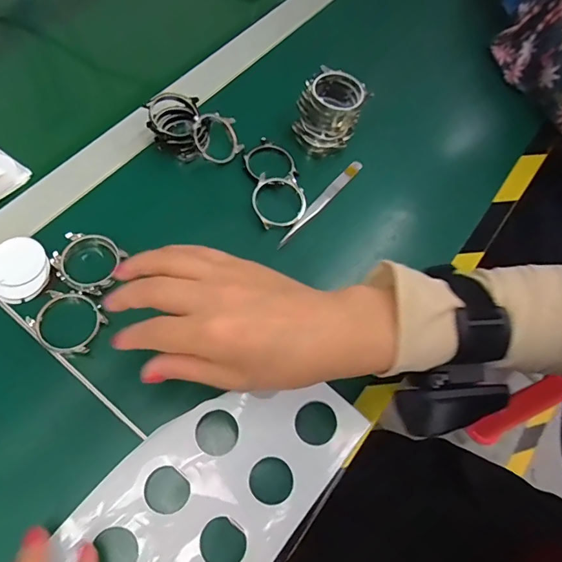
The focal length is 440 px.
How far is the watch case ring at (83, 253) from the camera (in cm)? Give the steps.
Endpoints: (54, 251), (108, 288)
Physical span: about 5.1 cm
Apparent span = sqrt((108 - 54)^2 + (288 - 251)^2) = 65 px
Depth = focal length * physical span / apparent span = 440 * 5.1 / 65 = 34.5 cm
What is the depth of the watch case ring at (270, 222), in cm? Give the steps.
Endpoints: (278, 177), (278, 227)
Physical span: about 4.4 cm
Apparent span = 227 - 177 = 50 px
Depth = focal length * physical span / apparent span = 440 * 4.4 / 50 = 38.7 cm
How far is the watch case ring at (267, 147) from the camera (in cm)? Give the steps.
Endpoints: (243, 158), (293, 158)
Physical span: about 4.7 cm
Apparent span = 293 - 243 = 50 px
Depth = focal length * physical span / apparent span = 440 * 4.7 / 50 = 41.4 cm
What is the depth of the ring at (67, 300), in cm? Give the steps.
Endpoints: (47, 291), (105, 324)
Physical span: about 4.9 cm
Apparent span = sqrt((105 - 47)^2 + (324 - 291)^2) = 67 px
Depth = focal length * physical span / apparent span = 440 * 4.9 / 67 = 32.2 cm
